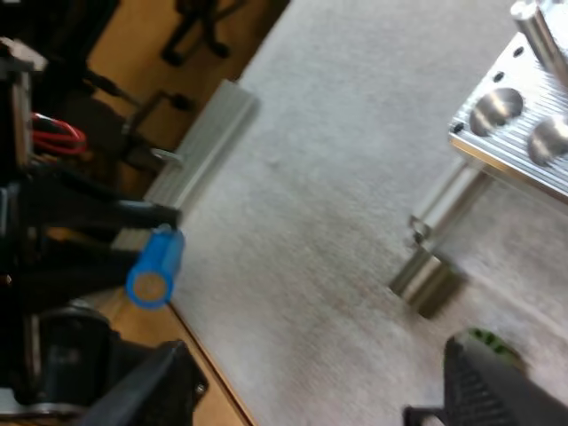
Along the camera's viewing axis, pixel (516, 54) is 389 mm out.
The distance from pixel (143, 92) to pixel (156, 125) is 325 mm.
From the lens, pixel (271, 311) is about 521 mm away.
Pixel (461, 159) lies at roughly 418 mm from the camera.
